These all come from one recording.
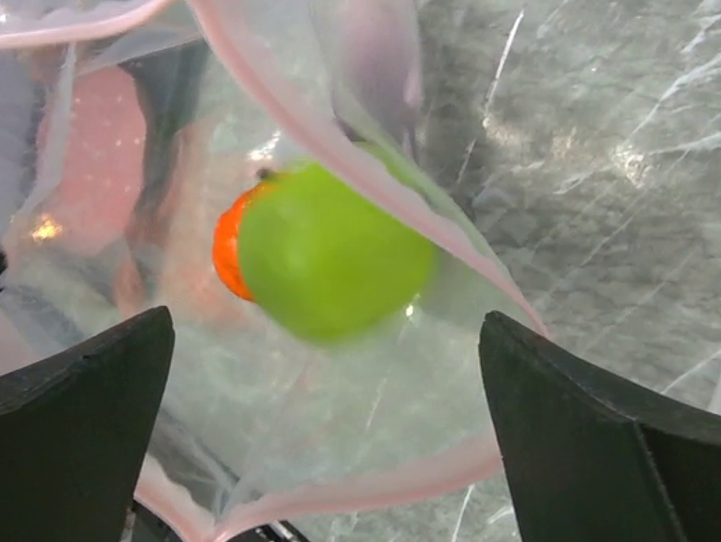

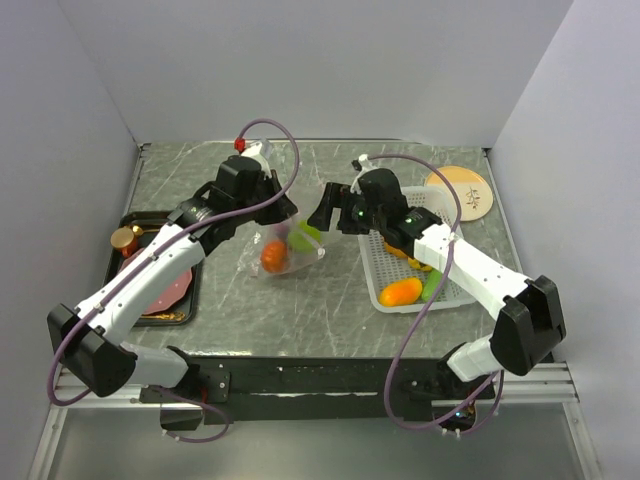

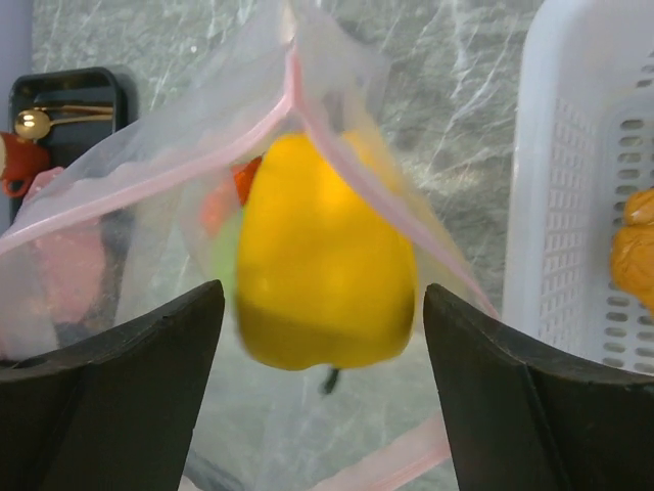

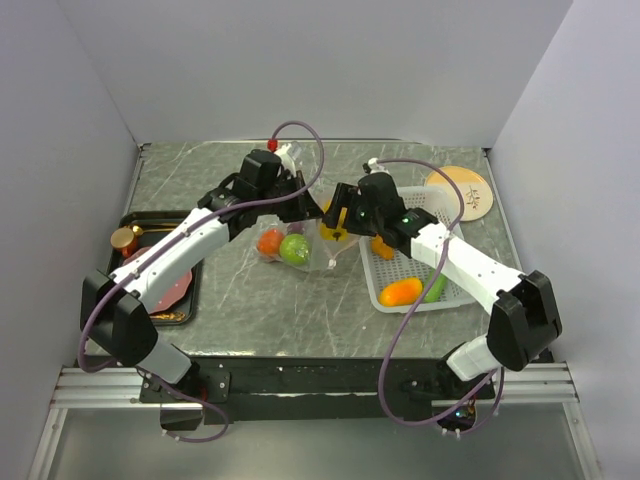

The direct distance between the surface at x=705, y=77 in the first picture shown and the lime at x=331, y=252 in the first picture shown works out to 20.4 centimeters.
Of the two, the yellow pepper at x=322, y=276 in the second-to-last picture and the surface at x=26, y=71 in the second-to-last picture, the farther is the surface at x=26, y=71 in the second-to-last picture.
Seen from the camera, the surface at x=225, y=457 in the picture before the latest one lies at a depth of 42.2 centimeters.
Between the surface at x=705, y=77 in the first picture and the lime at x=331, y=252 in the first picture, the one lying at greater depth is the surface at x=705, y=77 in the first picture.
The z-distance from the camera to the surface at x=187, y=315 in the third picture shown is 11.7 centimeters.
